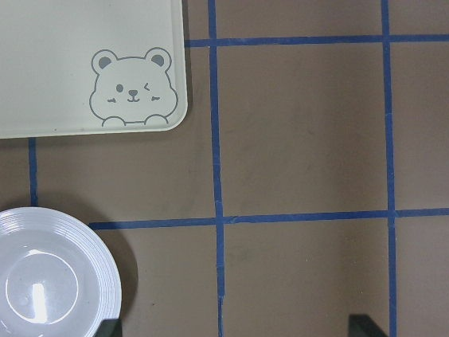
<question>From the wrist camera view, how far is the round plate at (29, 303) from the fingertips, in centimeters?</question>
<answer>41.9 centimetres.</answer>
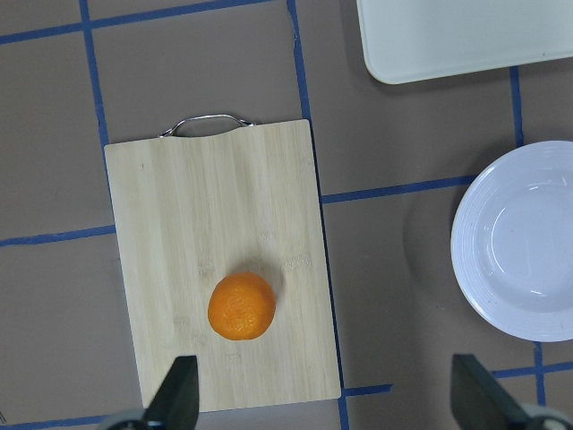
<question>From the wrist camera view, how far is the orange from the fingertips, in centimeters?</question>
<answer>26.8 centimetres.</answer>
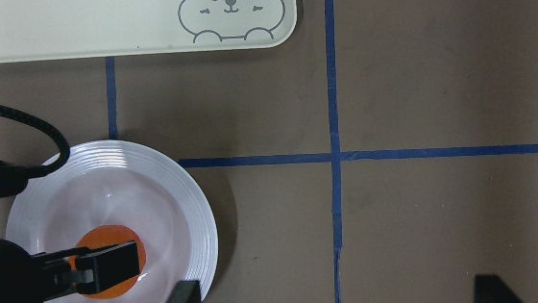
<question>From the wrist camera view, how far is the plate at (199, 223) from the fingertips, in centimeters?</question>
<answer>33.3 centimetres.</answer>
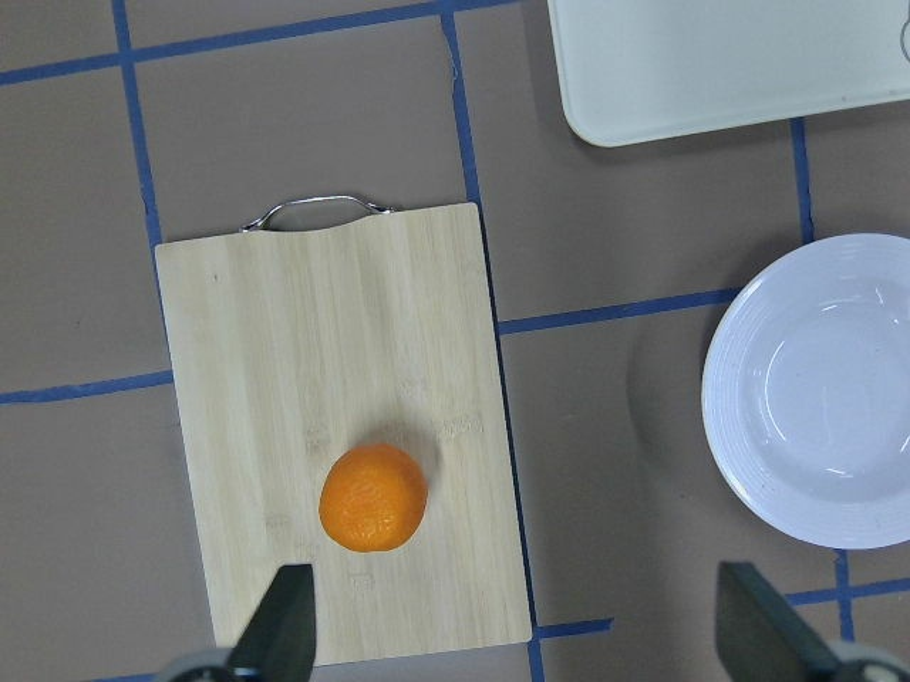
<question>From the wrist camera view, how far is the orange at (373, 496) from the fingertips, in centimeters?</question>
<answer>27.2 centimetres.</answer>
